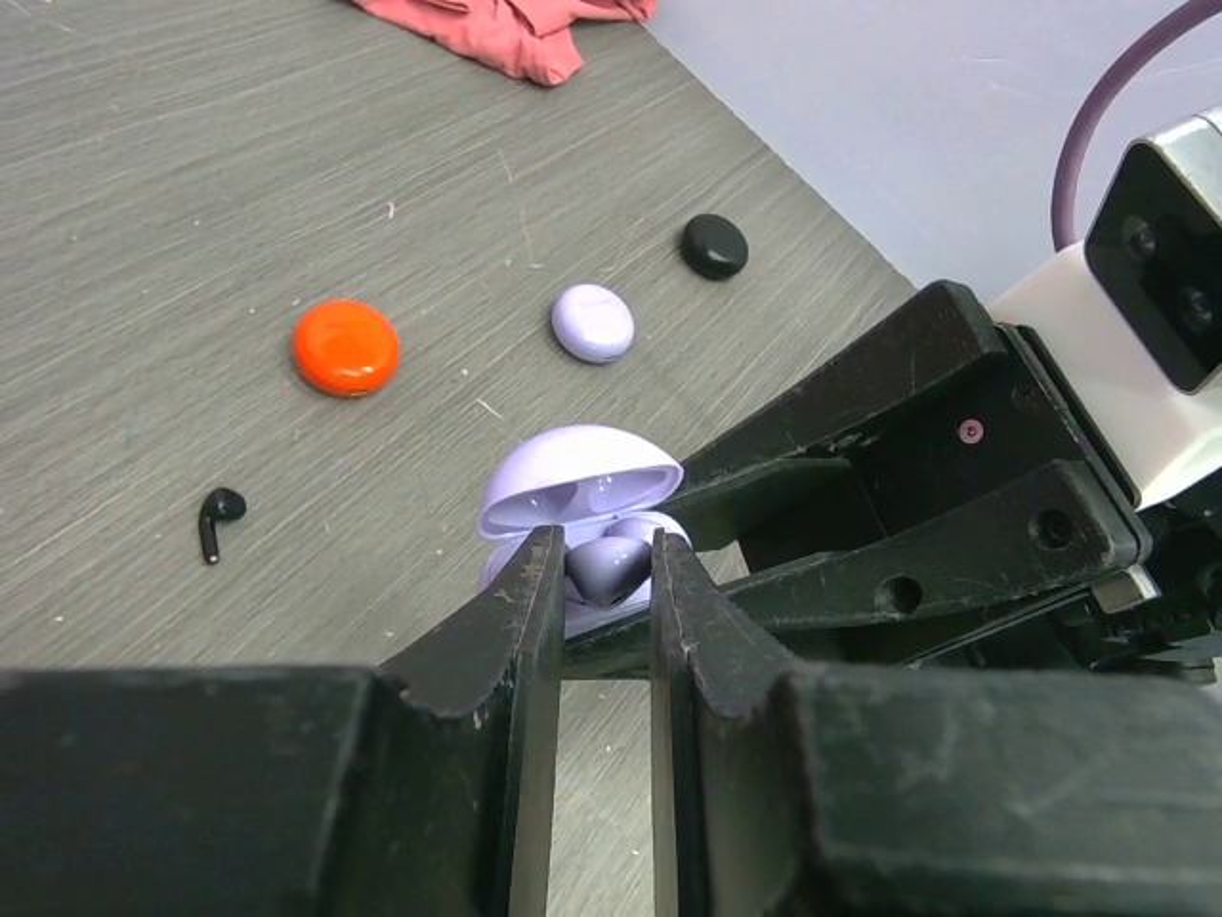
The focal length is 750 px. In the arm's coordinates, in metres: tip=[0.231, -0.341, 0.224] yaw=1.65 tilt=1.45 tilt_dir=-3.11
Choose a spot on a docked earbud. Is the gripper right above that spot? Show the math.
Docked earbud: at (608, 568)
Going straight down, the gripper lands at: (414, 741)
Offset right in the image ≈ 0.003 m
Offset up in the image ≈ -0.003 m
Image right, in the arm's axes = (cos(yaw), sin(yaw)) = (cos(1.65), sin(1.65)) = (-0.079, 0.997)
Image up, in the arm's axes = (-sin(yaw), cos(yaw)) = (-0.997, -0.079)
Move = offset right × image right + offset up × image up = 0.003 × (-0.079, 0.997) + (-0.003) × (-0.997, -0.079) = (0.003, 0.003) m
Target = tip + move = (0.231, -0.341) + (0.003, 0.003) = (0.234, -0.338) m
Distance to move = √(0.003² + 0.003²) = 0.004 m
Lined up (within 0.02 m)? 0.004 < 0.02, so yes
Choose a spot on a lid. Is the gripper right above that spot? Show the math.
Lid: at (569, 472)
Going straight down, the gripper lands at: (414, 741)
Offset right in the image ≈ -0.008 m (as if seen from straight overhead; perspective puts the point's pixel right of the landing spot)
Offset up in the image ≈ 0.013 m
Image right, in the arm's axes = (cos(yaw), sin(yaw)) = (cos(1.65), sin(1.65)) = (-0.079, 0.997)
Image up, in the arm's axes = (-sin(yaw), cos(yaw)) = (-0.997, -0.079)
Move = offset right × image right + offset up × image up = -0.008 × (-0.079, 0.997) + 0.013 × (-0.997, -0.079) = (-0.012, -0.009) m
Target = tip + move = (0.231, -0.341) + (-0.012, -0.009) = (0.219, -0.350) m
Distance to move = √((-0.012)² + (-0.009)²) = 0.015 m
Lined up (within 0.02 m)? 0.015 < 0.02, so yes
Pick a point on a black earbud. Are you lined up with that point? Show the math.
Black earbud: at (226, 505)
Going straight down, the gripper lands at: (414, 741)
Offset right in the image ≈ -0.094 m
Offset up in the image ≈ 0.084 m
Image right, in the arm's axes = (cos(yaw), sin(yaw)) = (cos(1.65), sin(1.65)) = (-0.079, 0.997)
Image up, in the arm's axes = (-sin(yaw), cos(yaw)) = (-0.997, -0.079)
Move = offset right × image right + offset up × image up = -0.094 × (-0.079, 0.997) + 0.084 × (-0.997, -0.079) = (-0.076, -0.100) m
Target = tip + move = (0.231, -0.341) + (-0.076, -0.100) = (0.155, -0.441) m
Distance to move = √((-0.076)² + (-0.100)²) = 0.126 m
Lined up (within 0.02 m)? 0.126 ≥ 0.02, so no
